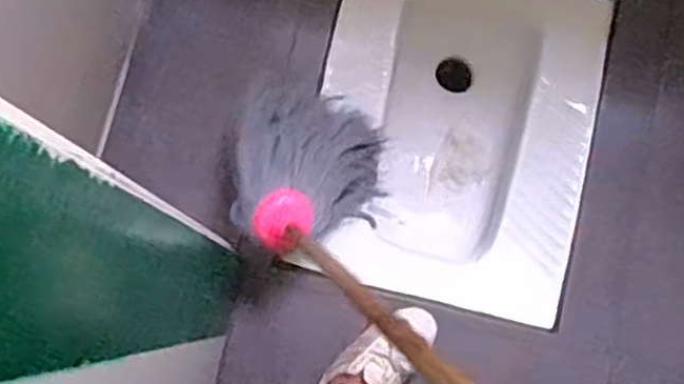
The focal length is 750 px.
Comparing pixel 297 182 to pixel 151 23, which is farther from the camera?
pixel 151 23

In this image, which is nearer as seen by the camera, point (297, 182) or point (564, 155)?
point (297, 182)

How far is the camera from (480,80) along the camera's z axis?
4.505 ft

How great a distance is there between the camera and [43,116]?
1.129m

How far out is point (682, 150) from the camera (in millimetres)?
1180

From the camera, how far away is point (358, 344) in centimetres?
110.7

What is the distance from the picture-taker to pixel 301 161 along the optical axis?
106.3cm

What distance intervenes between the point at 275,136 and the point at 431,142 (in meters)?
0.368

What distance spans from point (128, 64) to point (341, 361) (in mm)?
578

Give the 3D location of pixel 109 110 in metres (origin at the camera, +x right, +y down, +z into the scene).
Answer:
(-0.371, -0.130, 1.215)

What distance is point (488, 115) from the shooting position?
1.356 meters

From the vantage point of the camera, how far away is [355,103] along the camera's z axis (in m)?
1.206

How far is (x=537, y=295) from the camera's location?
3.815 feet

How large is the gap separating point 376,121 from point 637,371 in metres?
0.571

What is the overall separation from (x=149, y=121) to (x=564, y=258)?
0.700 meters

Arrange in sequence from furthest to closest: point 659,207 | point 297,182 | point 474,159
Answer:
point 474,159
point 659,207
point 297,182

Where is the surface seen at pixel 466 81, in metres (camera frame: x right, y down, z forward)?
(0.231, -0.205, 1.383)

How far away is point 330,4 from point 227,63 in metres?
0.199

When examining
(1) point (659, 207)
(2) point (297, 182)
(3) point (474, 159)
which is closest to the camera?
(2) point (297, 182)

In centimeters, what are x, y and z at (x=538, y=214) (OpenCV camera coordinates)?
(30.9, 3.5, 117.5)

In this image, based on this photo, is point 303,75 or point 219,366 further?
point 303,75

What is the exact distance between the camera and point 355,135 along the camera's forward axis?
1.144 metres

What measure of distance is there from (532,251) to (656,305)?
21.7 centimetres
